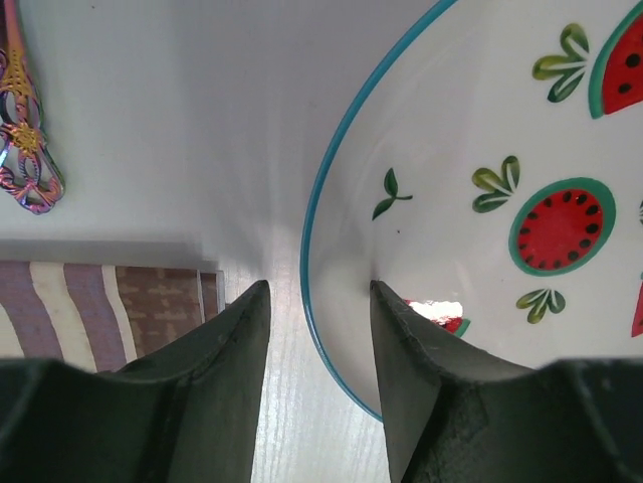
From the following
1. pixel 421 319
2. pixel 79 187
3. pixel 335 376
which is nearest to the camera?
pixel 421 319

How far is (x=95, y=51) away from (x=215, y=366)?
10.2 centimetres

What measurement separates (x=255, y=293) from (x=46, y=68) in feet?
0.304

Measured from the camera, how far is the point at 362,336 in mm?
173

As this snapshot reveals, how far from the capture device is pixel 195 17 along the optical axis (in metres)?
0.114

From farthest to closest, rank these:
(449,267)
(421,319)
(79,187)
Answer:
(449,267) → (79,187) → (421,319)

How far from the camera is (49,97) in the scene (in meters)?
0.120

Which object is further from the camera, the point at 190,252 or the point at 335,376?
the point at 335,376

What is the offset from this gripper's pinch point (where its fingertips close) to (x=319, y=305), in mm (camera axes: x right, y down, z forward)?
(0, 8, 14)

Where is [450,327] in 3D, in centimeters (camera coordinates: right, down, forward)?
(5.5, 3.7, 17.1)

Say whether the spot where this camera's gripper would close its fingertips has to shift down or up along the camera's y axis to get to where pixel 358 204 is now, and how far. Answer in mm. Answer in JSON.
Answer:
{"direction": "up", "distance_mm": 32}

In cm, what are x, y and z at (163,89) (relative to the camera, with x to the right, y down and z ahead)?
(-5.1, -4.8, 12.2)

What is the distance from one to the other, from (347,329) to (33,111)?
0.136m

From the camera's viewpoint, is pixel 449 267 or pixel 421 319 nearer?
pixel 421 319

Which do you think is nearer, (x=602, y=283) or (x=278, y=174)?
(x=278, y=174)

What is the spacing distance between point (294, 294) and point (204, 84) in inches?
3.33

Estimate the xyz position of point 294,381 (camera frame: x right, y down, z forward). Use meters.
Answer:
(-0.014, 0.065, 0.182)

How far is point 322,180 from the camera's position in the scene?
0.139 metres

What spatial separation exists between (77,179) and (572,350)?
8.60 inches

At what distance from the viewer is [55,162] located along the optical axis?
12.8 cm

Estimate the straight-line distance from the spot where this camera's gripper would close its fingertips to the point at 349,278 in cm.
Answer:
1.6

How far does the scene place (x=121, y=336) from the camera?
0.521 ft

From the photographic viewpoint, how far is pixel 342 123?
0.131 meters

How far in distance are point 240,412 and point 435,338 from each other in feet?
0.164

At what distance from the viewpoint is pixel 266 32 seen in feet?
0.385

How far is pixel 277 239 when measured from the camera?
0.488ft

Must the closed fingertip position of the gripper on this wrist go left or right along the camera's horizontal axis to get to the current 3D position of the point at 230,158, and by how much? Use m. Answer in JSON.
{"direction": "left", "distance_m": 0.030}
